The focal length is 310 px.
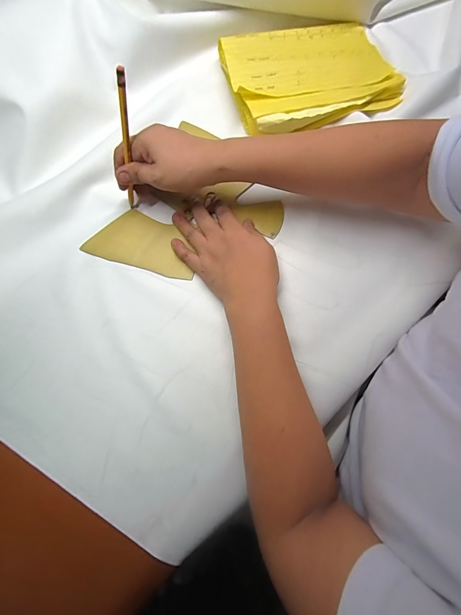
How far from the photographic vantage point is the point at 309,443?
27.3 centimetres

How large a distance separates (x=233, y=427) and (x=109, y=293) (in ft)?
0.70

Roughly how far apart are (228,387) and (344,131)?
288 mm

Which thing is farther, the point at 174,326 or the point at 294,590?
the point at 174,326

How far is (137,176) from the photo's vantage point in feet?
1.14

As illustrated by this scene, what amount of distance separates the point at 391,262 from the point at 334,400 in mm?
174

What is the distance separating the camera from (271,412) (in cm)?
27.1

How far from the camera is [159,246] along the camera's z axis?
1.272ft

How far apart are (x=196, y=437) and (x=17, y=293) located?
0.28 meters

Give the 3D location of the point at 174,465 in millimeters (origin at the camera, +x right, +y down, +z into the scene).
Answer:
(-57, 161, 313)

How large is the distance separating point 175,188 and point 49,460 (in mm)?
317

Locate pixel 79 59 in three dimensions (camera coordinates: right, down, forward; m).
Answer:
(-0.195, -0.321, 0.400)

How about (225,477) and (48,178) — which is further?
(48,178)

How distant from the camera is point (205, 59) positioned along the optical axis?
1.519ft

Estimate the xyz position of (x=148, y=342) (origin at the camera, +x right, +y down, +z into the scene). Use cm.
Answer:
(-9.5, 4.0, 35.7)

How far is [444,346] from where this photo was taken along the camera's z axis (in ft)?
0.81

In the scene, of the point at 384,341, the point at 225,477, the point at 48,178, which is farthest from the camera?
the point at 48,178

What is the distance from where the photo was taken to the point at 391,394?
290 millimetres

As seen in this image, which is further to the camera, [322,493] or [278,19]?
[278,19]

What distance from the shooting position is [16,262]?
381 mm

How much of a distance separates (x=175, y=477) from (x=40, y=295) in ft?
0.87

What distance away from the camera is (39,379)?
35.1 cm

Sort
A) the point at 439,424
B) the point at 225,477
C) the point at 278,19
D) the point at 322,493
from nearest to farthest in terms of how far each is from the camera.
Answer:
the point at 439,424, the point at 322,493, the point at 225,477, the point at 278,19
